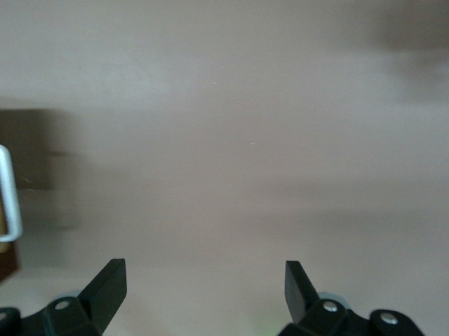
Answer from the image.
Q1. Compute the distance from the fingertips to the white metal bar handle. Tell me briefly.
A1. Around 44.6 cm, I'd say.

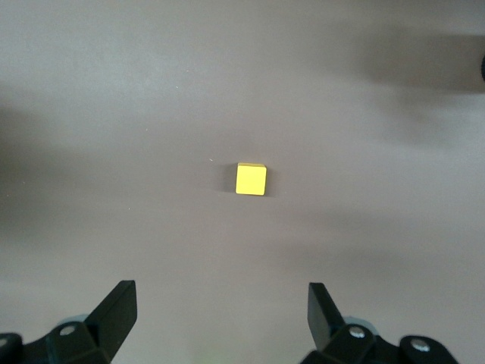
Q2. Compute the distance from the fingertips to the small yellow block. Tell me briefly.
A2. Around 34.8 cm, I'd say.

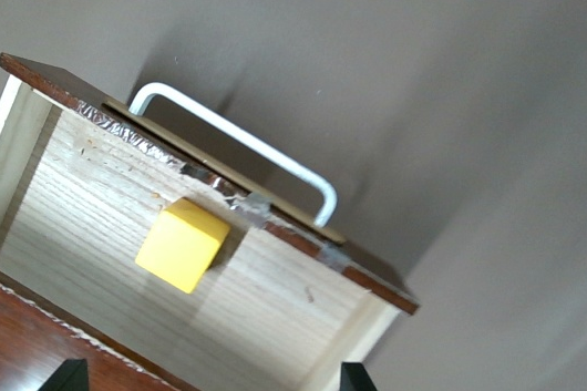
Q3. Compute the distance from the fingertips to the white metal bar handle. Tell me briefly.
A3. Around 21.7 cm, I'd say.

